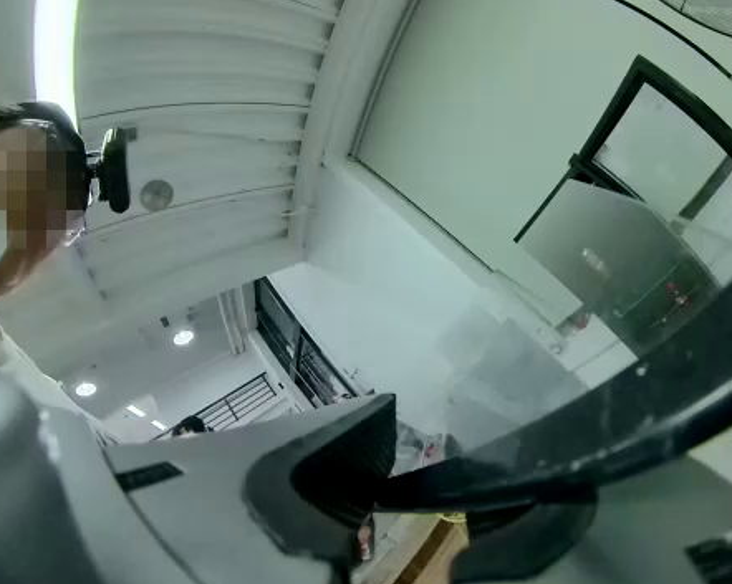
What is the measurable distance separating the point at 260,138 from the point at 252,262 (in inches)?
45.39

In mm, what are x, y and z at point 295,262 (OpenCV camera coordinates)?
(-750, -306, 2690)

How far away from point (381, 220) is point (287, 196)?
1122mm

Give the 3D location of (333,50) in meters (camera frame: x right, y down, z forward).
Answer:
(-0.335, -1.706, 1.372)

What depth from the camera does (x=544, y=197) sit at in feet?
3.403

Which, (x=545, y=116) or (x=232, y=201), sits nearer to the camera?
(x=545, y=116)

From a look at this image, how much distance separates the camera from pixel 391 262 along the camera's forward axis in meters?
1.824

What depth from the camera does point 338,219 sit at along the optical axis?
2.112m

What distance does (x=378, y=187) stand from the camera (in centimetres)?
178.0

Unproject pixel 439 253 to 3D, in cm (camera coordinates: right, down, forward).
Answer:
(44.9, -23.3, 148.2)

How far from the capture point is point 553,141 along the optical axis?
0.883 meters

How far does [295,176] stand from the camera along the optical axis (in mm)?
2199

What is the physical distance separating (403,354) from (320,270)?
3.931 ft

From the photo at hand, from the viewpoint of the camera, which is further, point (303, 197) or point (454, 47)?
point (303, 197)

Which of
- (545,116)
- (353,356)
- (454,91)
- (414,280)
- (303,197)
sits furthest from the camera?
(353,356)

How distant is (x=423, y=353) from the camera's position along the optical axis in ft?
6.382

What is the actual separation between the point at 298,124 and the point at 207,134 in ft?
2.351

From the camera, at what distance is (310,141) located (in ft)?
6.267

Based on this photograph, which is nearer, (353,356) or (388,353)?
(388,353)

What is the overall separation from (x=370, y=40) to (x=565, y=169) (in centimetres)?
156.3

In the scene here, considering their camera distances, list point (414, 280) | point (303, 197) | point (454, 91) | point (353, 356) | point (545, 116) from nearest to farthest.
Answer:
point (545, 116)
point (454, 91)
point (414, 280)
point (303, 197)
point (353, 356)

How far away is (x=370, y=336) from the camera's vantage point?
7.880 ft

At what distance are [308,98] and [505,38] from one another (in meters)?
1.487
